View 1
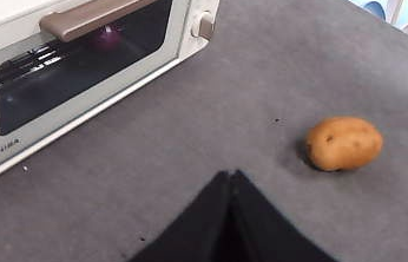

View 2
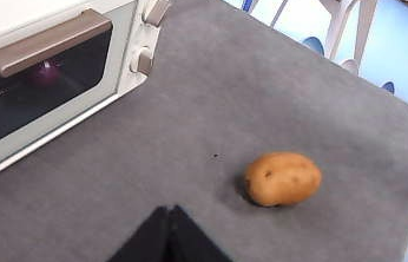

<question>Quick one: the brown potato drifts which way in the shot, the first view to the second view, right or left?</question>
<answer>left</answer>
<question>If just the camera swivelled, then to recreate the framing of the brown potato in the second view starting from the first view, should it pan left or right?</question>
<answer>right</answer>
